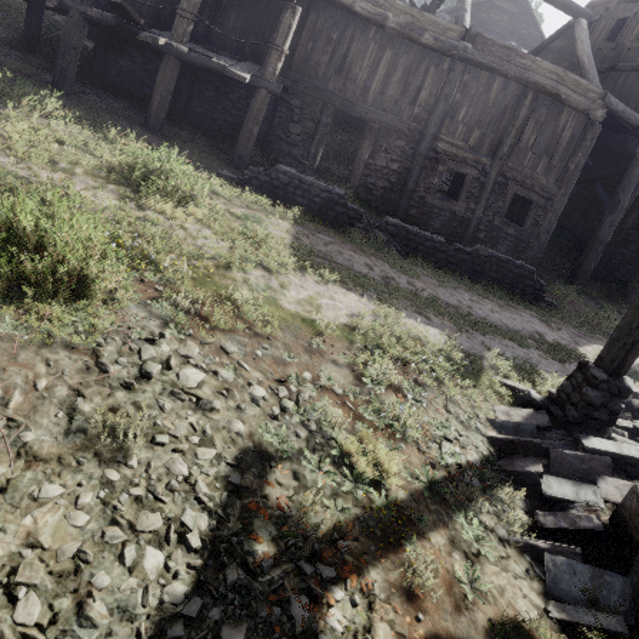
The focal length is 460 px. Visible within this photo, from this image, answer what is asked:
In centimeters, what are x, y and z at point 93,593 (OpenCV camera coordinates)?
(-136, 163, 302)

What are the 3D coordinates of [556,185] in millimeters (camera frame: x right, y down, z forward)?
(7648, -4364, 14191)

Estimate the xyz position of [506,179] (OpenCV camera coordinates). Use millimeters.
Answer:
(6017, -4534, 14147)

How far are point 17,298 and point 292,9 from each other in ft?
30.1

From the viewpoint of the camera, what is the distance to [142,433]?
3.98m

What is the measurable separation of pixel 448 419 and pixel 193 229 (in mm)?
4845

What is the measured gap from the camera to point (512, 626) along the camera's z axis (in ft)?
13.3

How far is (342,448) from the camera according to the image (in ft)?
15.9

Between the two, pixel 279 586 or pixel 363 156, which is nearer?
pixel 279 586

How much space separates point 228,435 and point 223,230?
444 cm

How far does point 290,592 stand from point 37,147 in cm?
736

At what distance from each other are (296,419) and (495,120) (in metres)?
12.3

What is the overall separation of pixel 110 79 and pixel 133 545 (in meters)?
13.5

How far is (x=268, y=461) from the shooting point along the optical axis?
4374 mm

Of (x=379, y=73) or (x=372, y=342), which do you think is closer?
(x=372, y=342)

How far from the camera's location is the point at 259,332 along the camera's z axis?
236 inches

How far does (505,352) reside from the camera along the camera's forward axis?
8.45m

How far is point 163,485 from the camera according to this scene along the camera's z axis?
3763mm

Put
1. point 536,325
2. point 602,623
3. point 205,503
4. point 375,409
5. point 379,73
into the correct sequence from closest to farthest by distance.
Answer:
point 205,503
point 602,623
point 375,409
point 536,325
point 379,73

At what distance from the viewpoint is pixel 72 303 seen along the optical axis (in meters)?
4.87

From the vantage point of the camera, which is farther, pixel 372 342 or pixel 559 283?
pixel 559 283

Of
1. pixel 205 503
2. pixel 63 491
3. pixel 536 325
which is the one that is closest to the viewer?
pixel 63 491

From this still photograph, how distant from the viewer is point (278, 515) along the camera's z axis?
397cm
